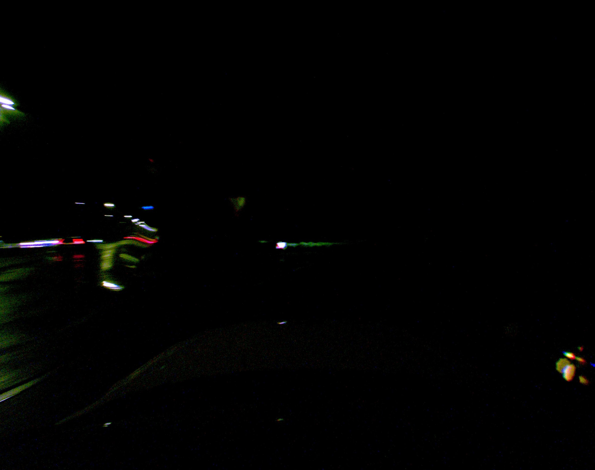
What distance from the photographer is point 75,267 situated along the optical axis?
1098 cm

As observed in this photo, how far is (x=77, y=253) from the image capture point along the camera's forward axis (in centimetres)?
2045

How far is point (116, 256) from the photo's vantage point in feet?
17.8

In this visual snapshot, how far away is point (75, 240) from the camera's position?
812 inches

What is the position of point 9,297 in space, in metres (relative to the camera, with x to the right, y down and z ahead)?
(-7.25, 1.58, 5.53)

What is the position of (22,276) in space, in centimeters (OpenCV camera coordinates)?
(-1070, 162, 852)

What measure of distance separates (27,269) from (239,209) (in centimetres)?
1038

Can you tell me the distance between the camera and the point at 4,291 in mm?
6264

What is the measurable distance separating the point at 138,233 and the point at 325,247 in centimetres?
3598

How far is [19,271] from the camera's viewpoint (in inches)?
386

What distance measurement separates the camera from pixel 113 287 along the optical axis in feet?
21.1

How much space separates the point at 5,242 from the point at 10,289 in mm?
25120

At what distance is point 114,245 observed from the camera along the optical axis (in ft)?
18.1

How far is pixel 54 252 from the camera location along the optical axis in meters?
19.7

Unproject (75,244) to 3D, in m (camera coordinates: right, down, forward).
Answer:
(-20.84, 1.00, 20.49)
